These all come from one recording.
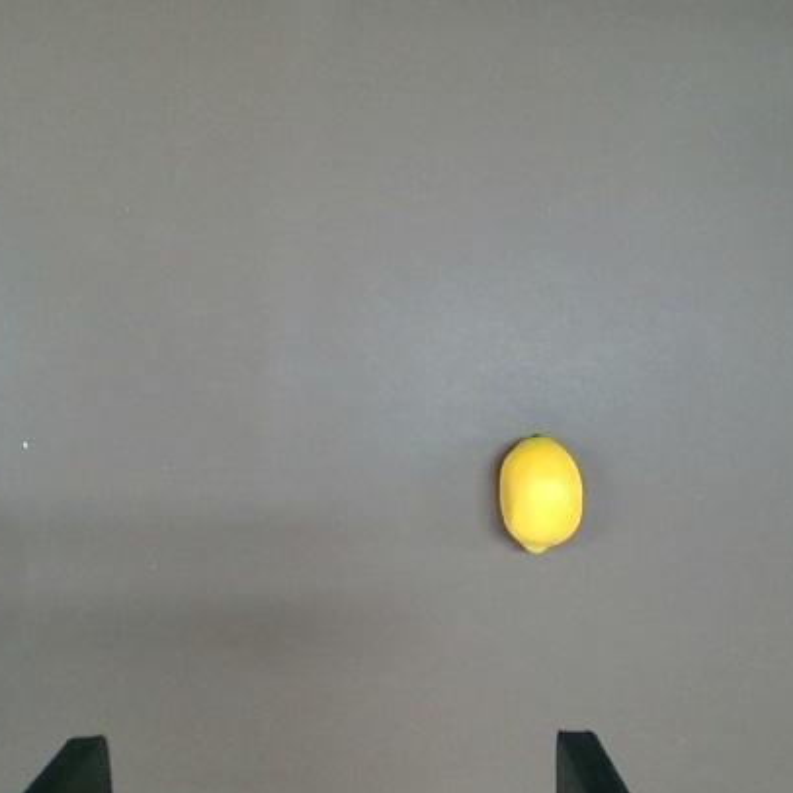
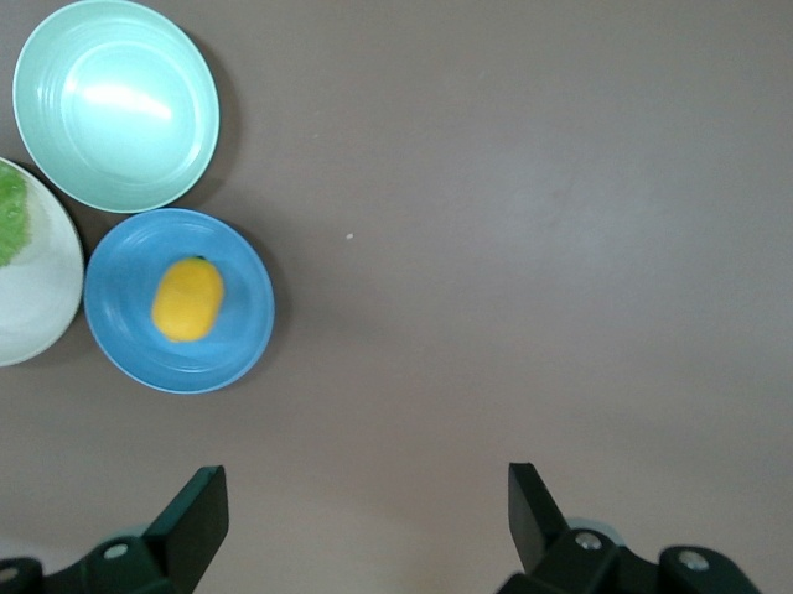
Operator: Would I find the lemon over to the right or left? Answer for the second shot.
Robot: left
